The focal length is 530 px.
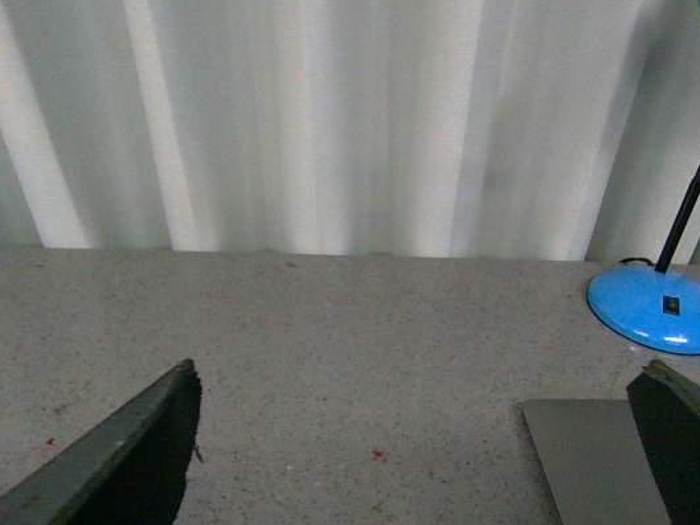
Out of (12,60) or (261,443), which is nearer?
(261,443)

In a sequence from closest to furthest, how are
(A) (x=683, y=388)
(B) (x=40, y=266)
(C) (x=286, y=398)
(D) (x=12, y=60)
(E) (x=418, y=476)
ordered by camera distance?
(A) (x=683, y=388) → (E) (x=418, y=476) → (C) (x=286, y=398) → (D) (x=12, y=60) → (B) (x=40, y=266)

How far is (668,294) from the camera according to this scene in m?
0.531

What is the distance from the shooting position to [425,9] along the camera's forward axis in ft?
1.630

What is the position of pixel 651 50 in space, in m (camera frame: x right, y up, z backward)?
(0.299, 0.210, -0.512)

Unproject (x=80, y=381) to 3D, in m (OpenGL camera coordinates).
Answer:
(-0.226, -0.100, -0.446)

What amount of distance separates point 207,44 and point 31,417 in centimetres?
36.8

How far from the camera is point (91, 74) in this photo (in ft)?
1.822

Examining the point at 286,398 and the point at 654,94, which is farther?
the point at 654,94

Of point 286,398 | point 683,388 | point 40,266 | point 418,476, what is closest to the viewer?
point 683,388

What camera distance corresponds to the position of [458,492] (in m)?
0.360

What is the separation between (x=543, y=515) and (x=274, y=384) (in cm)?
22.9

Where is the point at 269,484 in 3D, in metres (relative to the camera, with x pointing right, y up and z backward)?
(-0.055, -0.153, -0.363)

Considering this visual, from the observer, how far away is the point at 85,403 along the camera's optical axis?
424 millimetres

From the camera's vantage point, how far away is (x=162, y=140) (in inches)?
22.02

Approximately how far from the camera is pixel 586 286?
594 mm

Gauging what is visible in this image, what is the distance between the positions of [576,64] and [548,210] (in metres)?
0.167

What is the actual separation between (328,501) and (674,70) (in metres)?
0.527

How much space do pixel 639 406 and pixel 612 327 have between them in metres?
0.478

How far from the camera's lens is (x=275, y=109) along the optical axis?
0.555 m

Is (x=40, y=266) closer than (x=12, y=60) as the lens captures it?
No

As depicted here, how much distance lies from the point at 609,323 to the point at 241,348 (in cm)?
36.6

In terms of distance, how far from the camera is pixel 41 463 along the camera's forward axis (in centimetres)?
37.5
